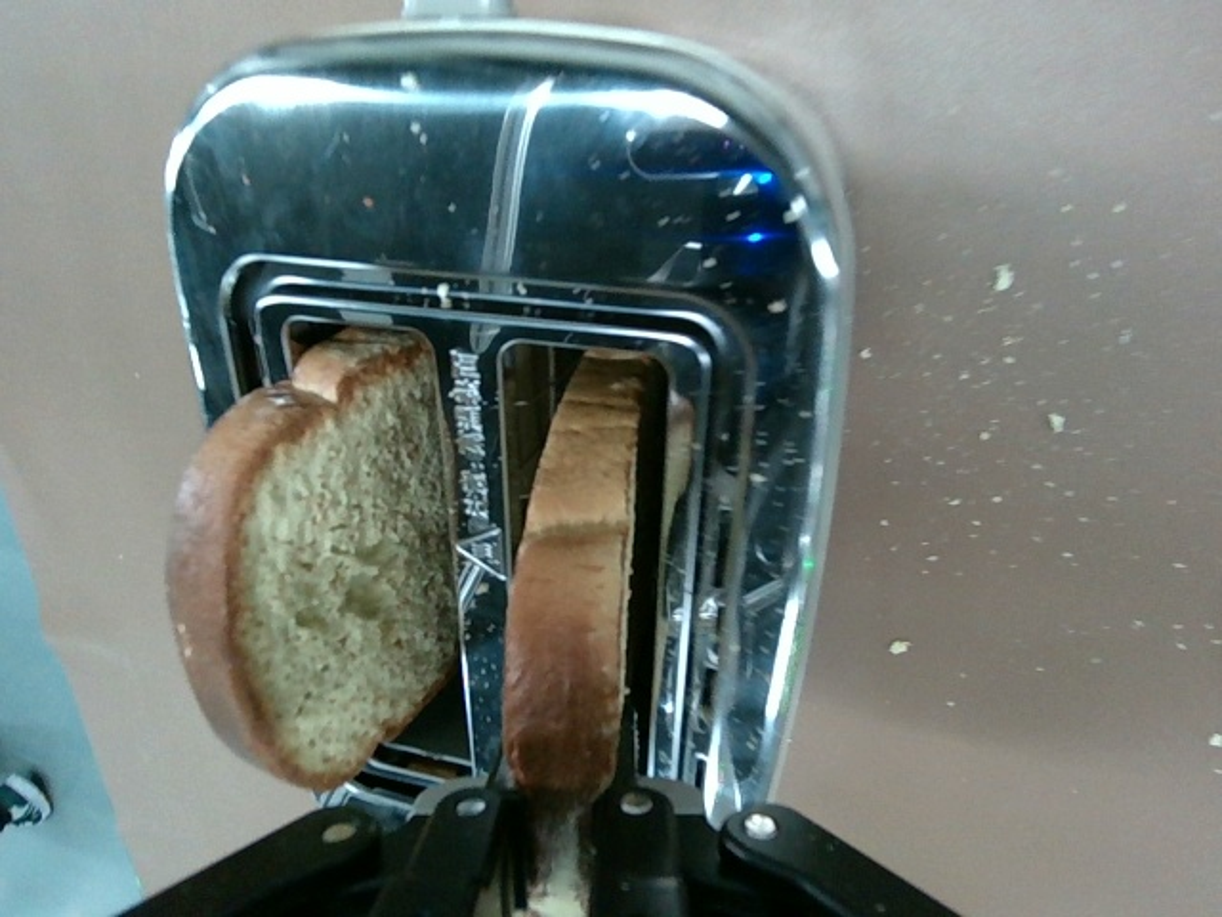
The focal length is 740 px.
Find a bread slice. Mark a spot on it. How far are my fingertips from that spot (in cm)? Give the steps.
Where the fingertips would meet: pixel (570, 746), depth ≈ 16.4 cm
Bread slice: pixel (312, 562), depth ≈ 16.0 cm
Ahead = object depth − fingertip depth = 16.0 − 16.4 = -0.4 cm
Right of the fingertips ≈ -5.6 cm
Down from the fingertips ≈ -4.1 cm
Distance = √(ahead² + right² + down²) = √((-0.4)² + (-5.6)² + (-4.1)²) = 7.0 cm
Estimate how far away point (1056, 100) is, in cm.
25.9
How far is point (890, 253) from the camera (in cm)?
29.4
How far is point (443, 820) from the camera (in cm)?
11.4
